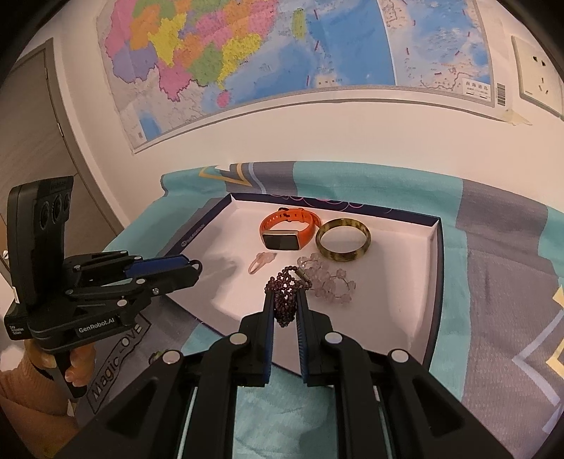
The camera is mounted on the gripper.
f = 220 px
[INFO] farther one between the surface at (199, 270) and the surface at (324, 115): The surface at (324, 115).
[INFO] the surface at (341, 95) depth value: 22.7 cm.
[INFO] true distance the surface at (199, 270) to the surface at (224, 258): 8.7 cm.
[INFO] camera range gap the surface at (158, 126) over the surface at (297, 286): 31.1 cm.
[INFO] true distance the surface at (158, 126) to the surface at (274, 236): 47.4 cm.
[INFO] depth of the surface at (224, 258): 26.7 cm.
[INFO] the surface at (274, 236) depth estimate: 23.9 cm.
